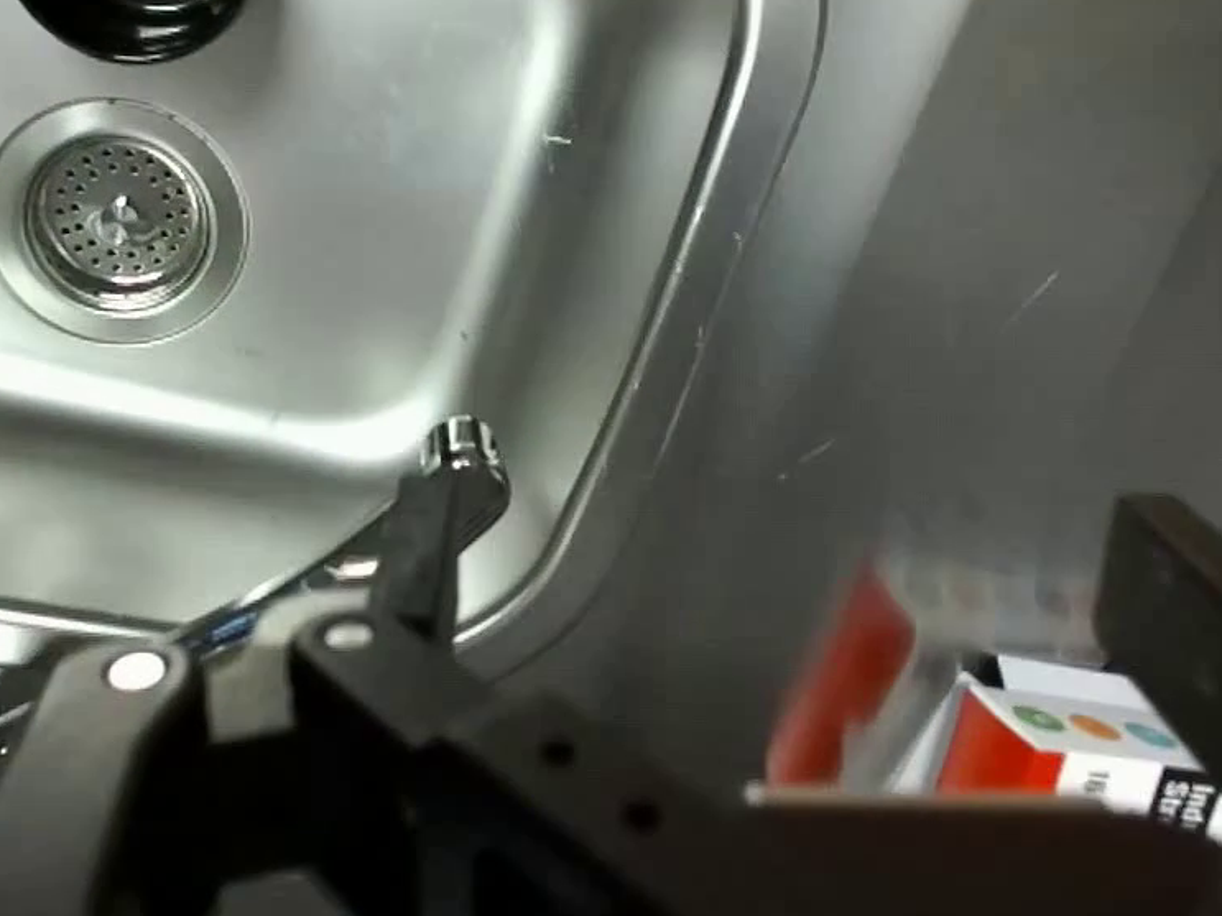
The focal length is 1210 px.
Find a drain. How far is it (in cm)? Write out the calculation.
Pixel: (107, 193)
Opposite edges: (114, 101), (114, 341)
Size in the image = 341 - 101 = 240 px
Physical size ≈ 11.6 cm
Distance from the camera = focal length * physical size / size in the image = 1210 * 11.6 / 240 = 58.5 cm
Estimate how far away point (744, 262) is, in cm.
48.4
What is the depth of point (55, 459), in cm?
59.2
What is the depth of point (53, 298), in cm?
58.0
